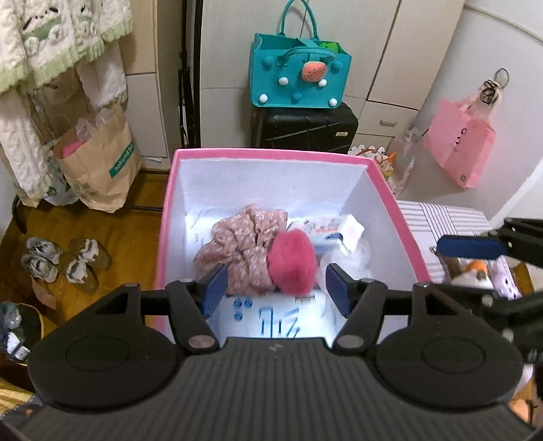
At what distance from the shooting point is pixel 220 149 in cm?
22.1

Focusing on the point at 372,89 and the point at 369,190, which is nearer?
the point at 369,190

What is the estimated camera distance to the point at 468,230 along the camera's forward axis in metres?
0.372

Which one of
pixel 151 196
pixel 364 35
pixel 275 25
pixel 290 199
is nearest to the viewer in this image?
pixel 290 199

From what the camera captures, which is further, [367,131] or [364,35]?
[367,131]

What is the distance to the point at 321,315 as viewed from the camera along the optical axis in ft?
0.755

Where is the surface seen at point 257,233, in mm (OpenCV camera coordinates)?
(-16, 23, 254)

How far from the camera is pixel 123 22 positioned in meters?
0.499

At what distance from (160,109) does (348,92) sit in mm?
776

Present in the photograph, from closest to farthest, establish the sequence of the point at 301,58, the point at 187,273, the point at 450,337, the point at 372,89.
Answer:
the point at 450,337 < the point at 187,273 < the point at 301,58 < the point at 372,89

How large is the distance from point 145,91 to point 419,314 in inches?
42.73

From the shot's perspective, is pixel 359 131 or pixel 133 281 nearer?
pixel 133 281

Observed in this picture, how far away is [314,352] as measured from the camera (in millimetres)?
52

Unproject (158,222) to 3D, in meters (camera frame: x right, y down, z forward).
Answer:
(-0.497, 0.056, 1.016)

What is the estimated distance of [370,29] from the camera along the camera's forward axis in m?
0.694

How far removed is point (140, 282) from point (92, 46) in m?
0.833

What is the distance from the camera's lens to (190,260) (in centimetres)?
25.3

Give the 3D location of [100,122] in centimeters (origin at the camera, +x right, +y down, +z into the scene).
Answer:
(-58.7, -29.7, 68.0)

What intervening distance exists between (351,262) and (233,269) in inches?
4.41

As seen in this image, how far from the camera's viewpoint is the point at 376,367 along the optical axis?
0.045 meters

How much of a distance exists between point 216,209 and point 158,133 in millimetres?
929

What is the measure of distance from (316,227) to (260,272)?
7.8 centimetres

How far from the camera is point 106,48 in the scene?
1.889 feet
